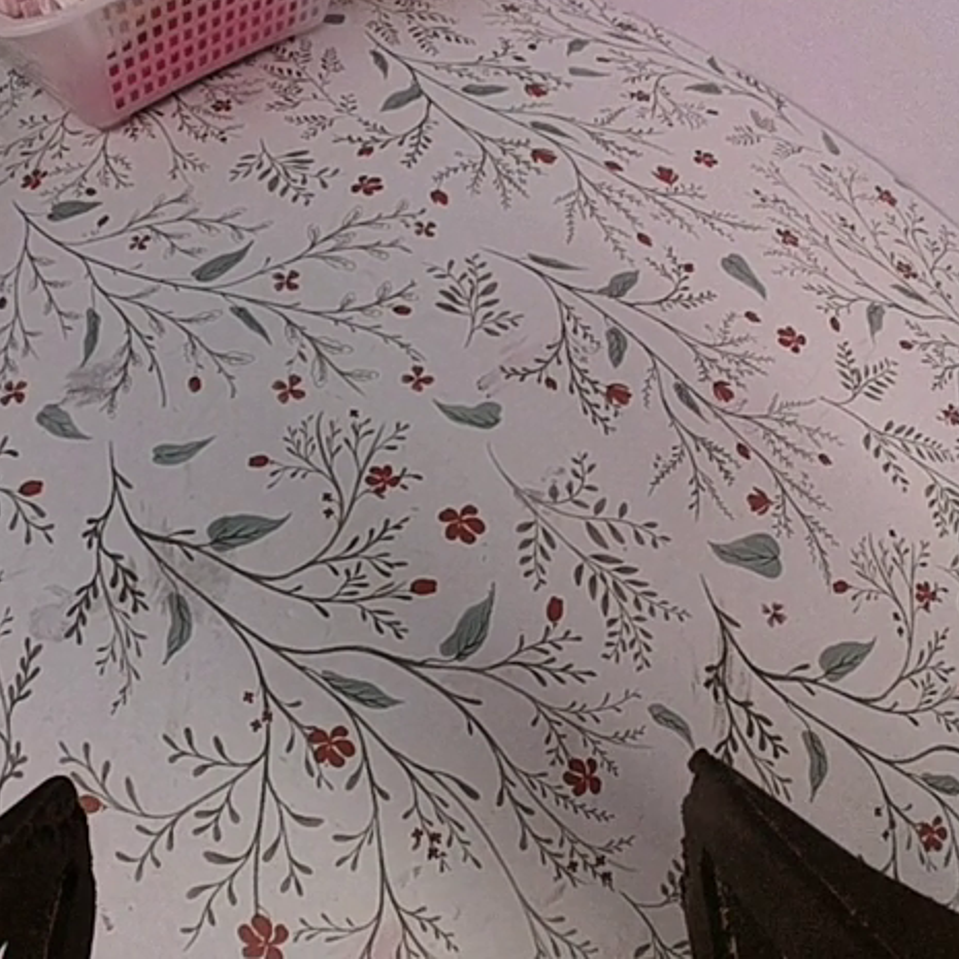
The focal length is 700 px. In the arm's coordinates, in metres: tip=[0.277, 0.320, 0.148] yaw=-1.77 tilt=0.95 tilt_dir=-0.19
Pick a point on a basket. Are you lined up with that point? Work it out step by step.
Basket: at (161, 29)
Going straight down, the gripper lands at: (392, 818)
Error right in the image ≈ -0.123 m
Error up in the image ≈ 0.386 m
Image right, in the arm's axes = (cos(yaw), sin(yaw)) = (cos(-1.77), sin(-1.77)) = (-0.198, -0.980)
Image up, in the arm's axes = (-sin(yaw), cos(yaw)) = (0.980, -0.198)
Move = error right · image right + error up · image up = -0.123 · (-0.198, -0.980) + 0.386 · (0.980, -0.198) = (0.403, 0.044) m
Goal = tip + move = (0.277, 0.320) + (0.403, 0.044) = (0.680, 0.364) m
Distance to move = √(0.403² + 0.044²) = 0.405 m
Lined up (within 0.02 m)? 0.405 ≥ 0.02, so no
